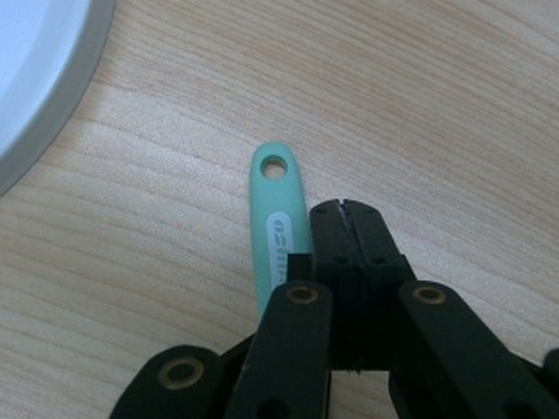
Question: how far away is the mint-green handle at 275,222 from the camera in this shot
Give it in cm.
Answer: ~10.4 cm

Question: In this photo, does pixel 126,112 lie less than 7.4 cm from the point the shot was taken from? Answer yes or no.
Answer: no

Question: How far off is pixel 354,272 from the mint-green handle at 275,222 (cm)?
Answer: ~3.3 cm

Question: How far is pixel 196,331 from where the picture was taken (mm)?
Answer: ~116 mm

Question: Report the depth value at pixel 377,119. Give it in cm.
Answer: ~12.4 cm

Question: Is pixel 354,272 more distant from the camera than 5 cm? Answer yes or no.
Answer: yes

